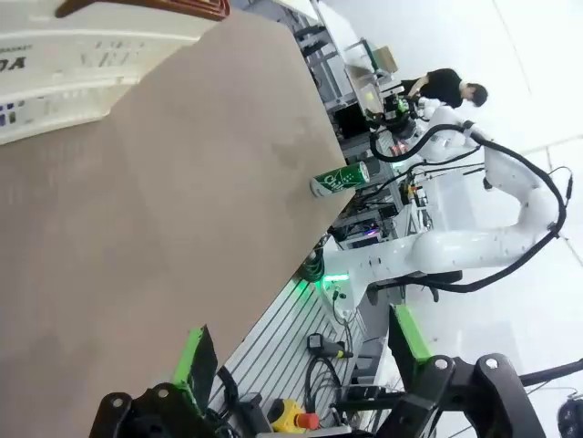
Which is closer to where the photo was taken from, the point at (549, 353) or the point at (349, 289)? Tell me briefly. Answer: The point at (349, 289), I think.
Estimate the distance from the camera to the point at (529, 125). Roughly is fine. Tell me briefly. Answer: Somewhere near 277 centimetres.
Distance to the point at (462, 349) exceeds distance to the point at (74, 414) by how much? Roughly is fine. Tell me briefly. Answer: Depth difference is 92 centimetres.
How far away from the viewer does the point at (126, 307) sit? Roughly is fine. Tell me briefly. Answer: Estimated at 32 centimetres.
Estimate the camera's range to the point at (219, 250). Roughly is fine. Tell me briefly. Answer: The point at (219, 250) sits about 46 centimetres away.
